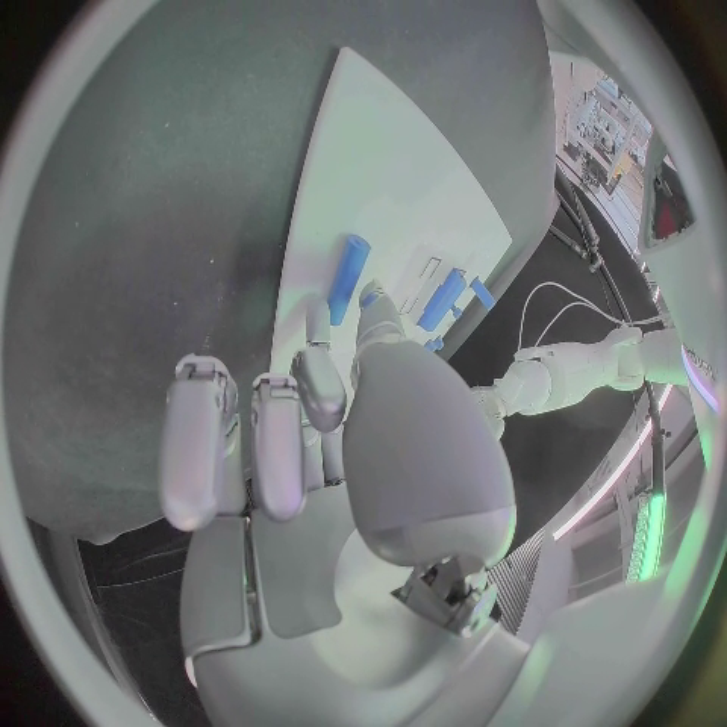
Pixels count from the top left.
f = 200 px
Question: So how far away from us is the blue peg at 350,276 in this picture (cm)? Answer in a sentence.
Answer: The depth at the blue peg at 350,276 is 11.1 cm.

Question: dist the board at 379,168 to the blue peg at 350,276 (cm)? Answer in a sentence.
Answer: A string stretched from the board at 379,168 to the blue peg at 350,276 would measure 5.0 cm.

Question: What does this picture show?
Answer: A fisheye view from a robot's wrist shows its pale multi-fingered hand over a white board with several blue pieces on a dark grey surface, with another robot arm off to the right.

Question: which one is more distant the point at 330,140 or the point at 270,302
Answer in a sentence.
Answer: Between the point at 330,140 and the point at 270,302, the one lying at greater depth is the point at 270,302.

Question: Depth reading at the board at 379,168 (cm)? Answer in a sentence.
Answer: The distance between the camera and the board at 379,168 comes out to 8.7 cm.

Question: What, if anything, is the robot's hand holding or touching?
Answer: Apparently a blue cylinder-like piece

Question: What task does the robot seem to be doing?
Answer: It seems to be picking up or placing blue pieces on a white board.

